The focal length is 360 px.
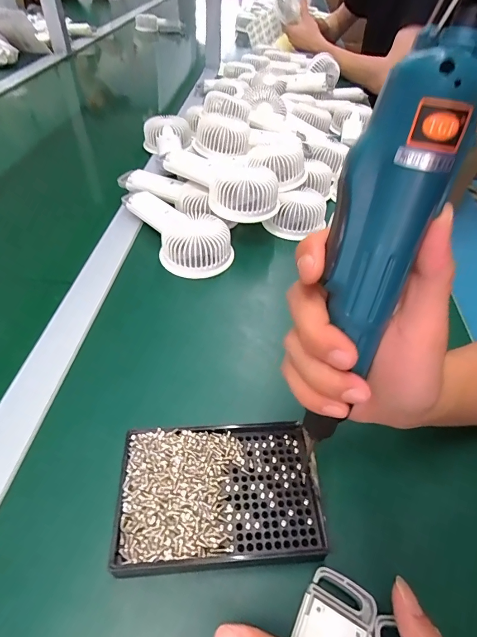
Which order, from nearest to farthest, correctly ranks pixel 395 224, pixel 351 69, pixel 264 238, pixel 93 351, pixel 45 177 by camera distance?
pixel 395 224 < pixel 93 351 < pixel 264 238 < pixel 351 69 < pixel 45 177

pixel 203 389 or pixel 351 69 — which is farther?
pixel 351 69

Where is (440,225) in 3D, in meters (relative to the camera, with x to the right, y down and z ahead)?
(0.090, -0.042, 0.160)

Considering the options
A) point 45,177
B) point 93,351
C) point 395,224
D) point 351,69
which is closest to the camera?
point 395,224

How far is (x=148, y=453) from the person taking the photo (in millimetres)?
257

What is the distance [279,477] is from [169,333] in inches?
9.88

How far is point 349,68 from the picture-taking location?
0.911 metres

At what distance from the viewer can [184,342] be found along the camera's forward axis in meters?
0.467

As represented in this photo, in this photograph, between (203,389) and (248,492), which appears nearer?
(248,492)

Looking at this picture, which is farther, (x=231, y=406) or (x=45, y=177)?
(x=45, y=177)

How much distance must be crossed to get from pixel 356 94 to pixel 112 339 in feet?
2.569

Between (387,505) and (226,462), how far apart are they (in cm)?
16.3

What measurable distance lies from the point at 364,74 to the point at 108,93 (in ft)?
4.997

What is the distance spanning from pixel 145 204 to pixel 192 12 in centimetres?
236.9

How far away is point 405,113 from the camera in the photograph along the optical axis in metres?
0.136

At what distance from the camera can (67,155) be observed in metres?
1.160

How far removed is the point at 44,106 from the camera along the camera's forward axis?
1036mm

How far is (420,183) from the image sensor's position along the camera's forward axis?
145 mm

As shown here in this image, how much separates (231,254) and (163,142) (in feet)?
0.977

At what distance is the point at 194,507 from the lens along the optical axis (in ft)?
0.785

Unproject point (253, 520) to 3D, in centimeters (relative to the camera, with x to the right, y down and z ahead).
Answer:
(1.0, 13.6, 24.2)

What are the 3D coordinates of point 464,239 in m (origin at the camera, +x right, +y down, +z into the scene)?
(1.082, -0.377, 1.719)

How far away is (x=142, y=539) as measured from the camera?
0.745 ft
